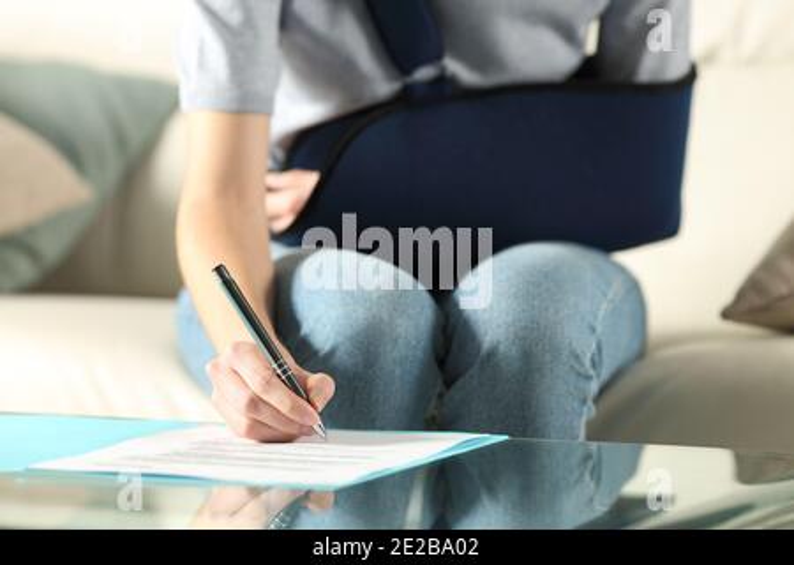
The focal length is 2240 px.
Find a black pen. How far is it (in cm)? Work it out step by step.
Location: (262, 338)
Opposite edges: (217, 265), (325, 438)
Span in pixels = √((325 - 217)² + (438 - 265)²) = 204 px
Physical span ≈ 14.0 cm
Distance = focal length · physical span / span in pixels = 2240 · 14.0 / 204 = 153.7 cm
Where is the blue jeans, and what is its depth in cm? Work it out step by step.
Location: (457, 343)
Opposite edges: (182, 339), (644, 339)
Span in pixels = 644 - 182 = 462 px
Physical span ≈ 35.3 cm
Distance = focal length · physical span / span in pixels = 2240 · 35.3 / 462 = 171.2 cm
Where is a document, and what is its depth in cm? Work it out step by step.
Location: (272, 456)
Opposite edges: (32, 467), (501, 438)
Span in pixels = √((501 - 32)² + (467 - 438)²) = 470 px
Physical span ≈ 30.4 cm
Distance = focal length · physical span / span in pixels = 2240 · 30.4 / 470 = 144.9 cm
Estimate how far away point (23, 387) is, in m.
2.037
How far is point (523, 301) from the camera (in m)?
1.720
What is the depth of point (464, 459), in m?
1.448
